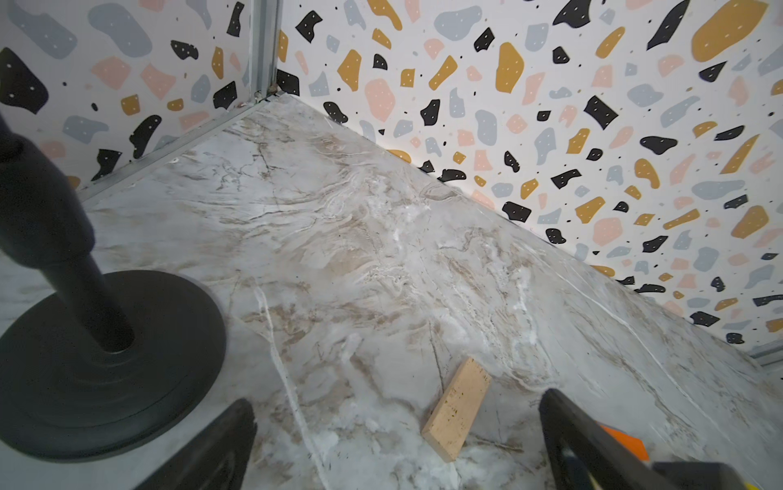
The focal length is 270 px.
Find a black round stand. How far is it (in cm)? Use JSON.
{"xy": [105, 365], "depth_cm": 16.4}
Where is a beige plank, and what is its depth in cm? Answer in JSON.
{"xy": [457, 410], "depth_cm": 24.0}
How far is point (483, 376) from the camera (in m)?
0.272
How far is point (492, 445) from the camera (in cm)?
24.8
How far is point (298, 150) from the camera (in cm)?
39.3
